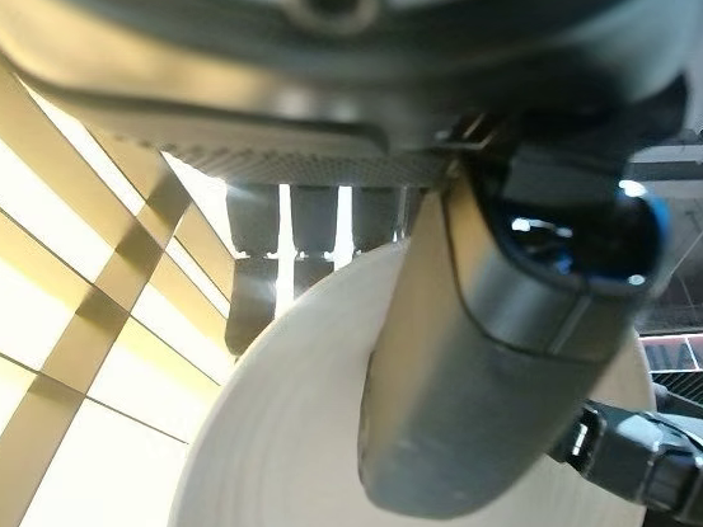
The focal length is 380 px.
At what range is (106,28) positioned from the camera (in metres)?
0.048

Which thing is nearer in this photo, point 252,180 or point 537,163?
point 537,163

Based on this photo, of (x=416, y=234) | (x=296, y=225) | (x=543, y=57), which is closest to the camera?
(x=543, y=57)

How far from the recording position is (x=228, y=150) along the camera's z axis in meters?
0.068

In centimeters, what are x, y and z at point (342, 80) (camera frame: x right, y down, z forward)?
(-0.1, -2.4, 5.3)

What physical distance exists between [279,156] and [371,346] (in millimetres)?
49

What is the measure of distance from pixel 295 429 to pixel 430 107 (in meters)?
0.087

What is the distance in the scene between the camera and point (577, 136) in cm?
5.1

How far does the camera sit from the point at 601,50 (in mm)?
46

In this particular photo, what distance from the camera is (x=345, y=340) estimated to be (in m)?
0.094

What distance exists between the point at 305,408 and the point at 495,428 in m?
0.054

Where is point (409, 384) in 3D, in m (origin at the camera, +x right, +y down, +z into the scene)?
(0.010, 0.021, 0.065)

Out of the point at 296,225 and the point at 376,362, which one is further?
the point at 296,225

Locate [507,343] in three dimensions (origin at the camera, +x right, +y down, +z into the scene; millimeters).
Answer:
(21, 11, 51)

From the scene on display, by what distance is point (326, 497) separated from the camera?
11.4 cm

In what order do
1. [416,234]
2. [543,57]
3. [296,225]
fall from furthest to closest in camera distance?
[296,225]
[416,234]
[543,57]

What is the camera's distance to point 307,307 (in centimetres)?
8.5

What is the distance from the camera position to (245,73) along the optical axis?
0.178 ft

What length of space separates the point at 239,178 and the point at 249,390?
0.048 meters

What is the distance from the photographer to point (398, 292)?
0.070 metres

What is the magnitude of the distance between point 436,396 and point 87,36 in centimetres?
6.7

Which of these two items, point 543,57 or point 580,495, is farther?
point 580,495
